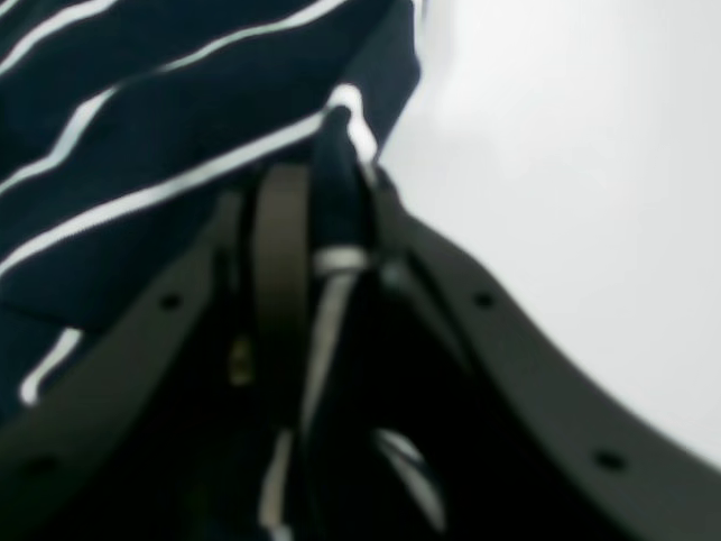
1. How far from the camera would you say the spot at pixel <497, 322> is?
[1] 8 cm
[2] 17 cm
[1]
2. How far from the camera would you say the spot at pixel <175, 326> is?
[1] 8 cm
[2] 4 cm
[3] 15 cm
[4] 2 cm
[1]
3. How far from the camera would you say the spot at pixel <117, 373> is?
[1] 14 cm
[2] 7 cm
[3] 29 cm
[2]
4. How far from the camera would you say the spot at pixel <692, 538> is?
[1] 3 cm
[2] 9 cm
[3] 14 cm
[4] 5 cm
[4]
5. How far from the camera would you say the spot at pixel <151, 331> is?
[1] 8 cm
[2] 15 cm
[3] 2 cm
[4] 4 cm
[1]
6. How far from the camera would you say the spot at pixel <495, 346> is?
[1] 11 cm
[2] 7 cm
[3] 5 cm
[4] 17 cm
[2]
